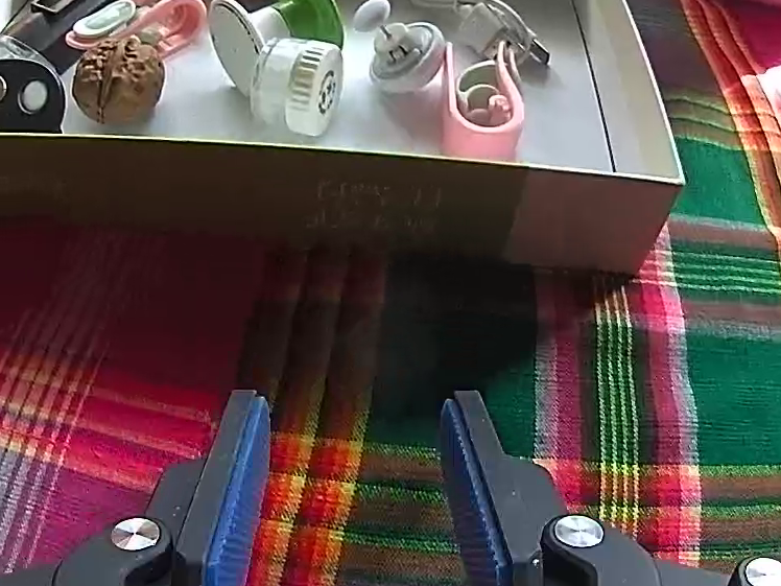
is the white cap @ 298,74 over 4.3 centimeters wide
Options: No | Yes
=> No
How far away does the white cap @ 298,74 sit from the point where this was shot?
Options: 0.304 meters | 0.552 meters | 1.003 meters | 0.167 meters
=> 0.167 meters
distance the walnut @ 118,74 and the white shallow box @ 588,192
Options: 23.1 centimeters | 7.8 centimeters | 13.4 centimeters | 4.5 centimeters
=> 13.4 centimeters
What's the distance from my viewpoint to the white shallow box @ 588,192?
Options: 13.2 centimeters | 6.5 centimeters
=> 13.2 centimeters
